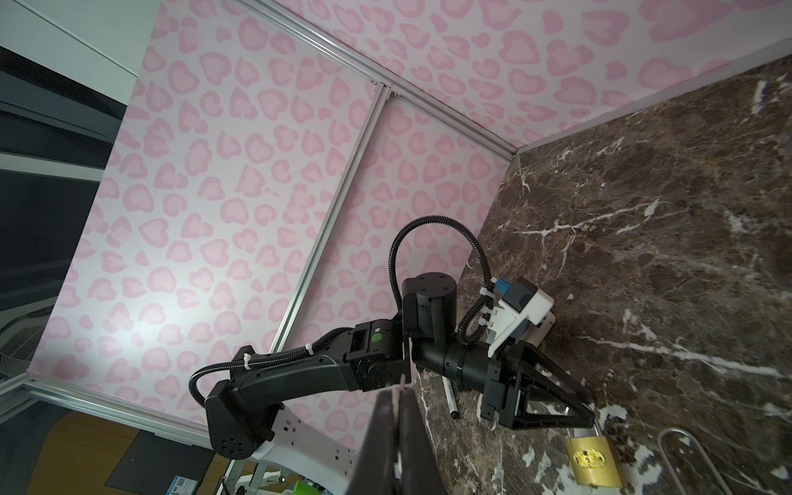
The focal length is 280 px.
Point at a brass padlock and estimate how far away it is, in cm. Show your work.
Position in the image: (592, 451)
Edge pixels: (571, 464), (617, 451)
Apparent size = √((617 - 571)² + (464 - 451)²) = 48 px
Actual size ≈ 4.8 cm
Distance = focal length × actual size / apparent size = 280 × 4.8 / 48 = 28.0 cm
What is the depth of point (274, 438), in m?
0.42
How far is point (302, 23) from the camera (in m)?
0.69
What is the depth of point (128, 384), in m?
0.74
